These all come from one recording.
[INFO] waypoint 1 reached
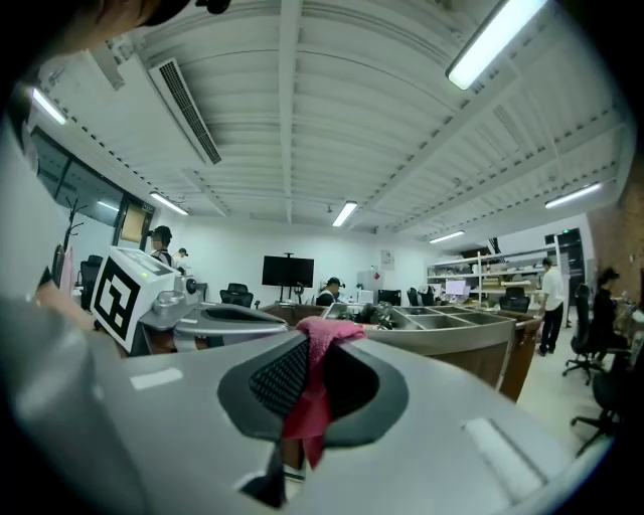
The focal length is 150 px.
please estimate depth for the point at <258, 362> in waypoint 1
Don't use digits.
Six centimetres
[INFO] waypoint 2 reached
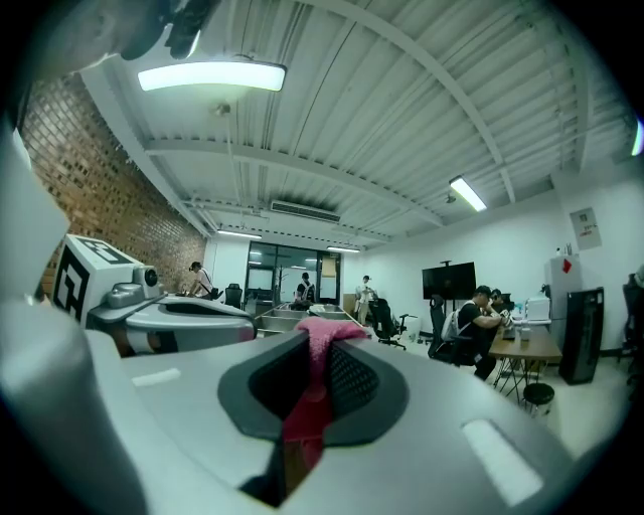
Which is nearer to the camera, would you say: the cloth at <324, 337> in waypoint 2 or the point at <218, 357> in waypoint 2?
The point at <218, 357> in waypoint 2
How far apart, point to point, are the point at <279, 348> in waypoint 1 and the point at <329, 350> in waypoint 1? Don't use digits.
Four centimetres
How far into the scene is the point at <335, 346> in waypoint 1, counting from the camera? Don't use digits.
Eight centimetres
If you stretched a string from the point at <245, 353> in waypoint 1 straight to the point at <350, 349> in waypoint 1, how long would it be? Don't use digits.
Six centimetres
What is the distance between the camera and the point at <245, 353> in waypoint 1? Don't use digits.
Six centimetres
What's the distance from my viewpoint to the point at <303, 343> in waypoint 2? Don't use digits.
Eight centimetres
